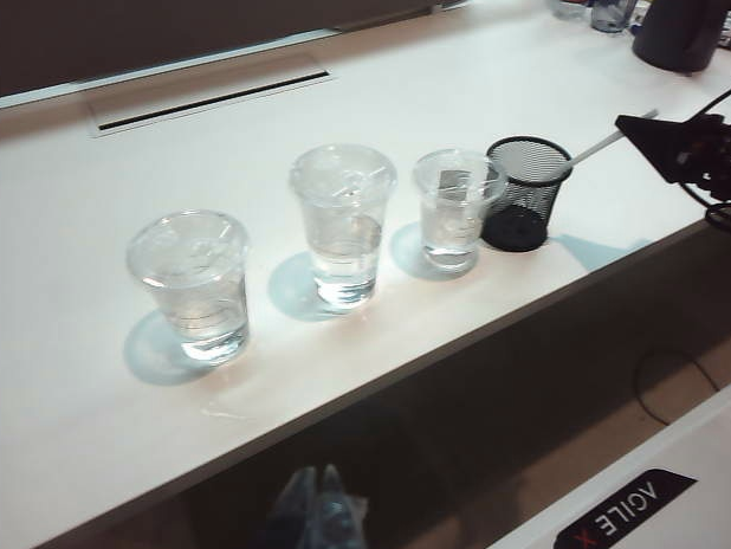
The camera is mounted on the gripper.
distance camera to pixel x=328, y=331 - 54.0 centimeters
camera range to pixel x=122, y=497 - 42.4 centimeters
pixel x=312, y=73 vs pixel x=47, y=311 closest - Pixel x=47, y=311
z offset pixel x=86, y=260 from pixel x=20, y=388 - 11.5 centimeters
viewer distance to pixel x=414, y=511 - 111.6 centimeters
